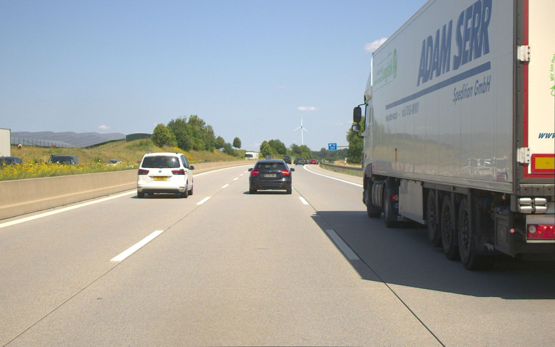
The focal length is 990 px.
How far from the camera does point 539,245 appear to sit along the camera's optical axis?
31.2 feet

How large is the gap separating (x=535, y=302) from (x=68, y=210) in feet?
62.4

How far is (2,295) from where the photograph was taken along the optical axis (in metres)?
10.8

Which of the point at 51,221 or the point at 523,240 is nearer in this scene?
the point at 523,240

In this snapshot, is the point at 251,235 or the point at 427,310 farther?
the point at 251,235

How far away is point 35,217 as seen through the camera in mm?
24259

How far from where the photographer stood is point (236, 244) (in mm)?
17017

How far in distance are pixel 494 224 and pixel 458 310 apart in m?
2.50

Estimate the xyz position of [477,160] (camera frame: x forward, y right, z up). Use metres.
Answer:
(12.57, 2.56, 0.12)

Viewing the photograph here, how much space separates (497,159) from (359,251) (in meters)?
5.01

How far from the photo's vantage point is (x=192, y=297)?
419 inches

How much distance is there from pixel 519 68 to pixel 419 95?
6.99 metres

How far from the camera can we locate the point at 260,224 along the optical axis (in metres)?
22.0

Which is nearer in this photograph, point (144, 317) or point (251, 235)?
point (144, 317)

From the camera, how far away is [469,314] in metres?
9.67

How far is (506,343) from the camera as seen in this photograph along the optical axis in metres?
8.13

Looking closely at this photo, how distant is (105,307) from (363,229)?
11459 millimetres

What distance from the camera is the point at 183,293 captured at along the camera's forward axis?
432 inches

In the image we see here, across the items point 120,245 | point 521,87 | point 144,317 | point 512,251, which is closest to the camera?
point 144,317

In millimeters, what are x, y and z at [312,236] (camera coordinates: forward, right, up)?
(18693, 700, -1250)

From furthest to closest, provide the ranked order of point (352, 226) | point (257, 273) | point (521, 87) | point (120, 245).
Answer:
1. point (352, 226)
2. point (120, 245)
3. point (257, 273)
4. point (521, 87)

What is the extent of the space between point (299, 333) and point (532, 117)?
3.18 m

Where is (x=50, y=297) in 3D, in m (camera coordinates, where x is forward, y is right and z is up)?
(10.60, -2.41, -1.36)
